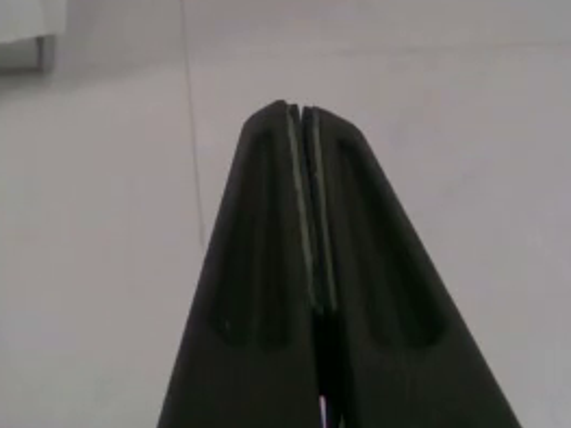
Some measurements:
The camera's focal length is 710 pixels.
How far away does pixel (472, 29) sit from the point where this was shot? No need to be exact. about 1126 millimetres
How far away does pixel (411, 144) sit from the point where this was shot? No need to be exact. about 979 millimetres
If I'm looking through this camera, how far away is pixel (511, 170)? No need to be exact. about 967 millimetres
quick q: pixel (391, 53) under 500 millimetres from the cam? no
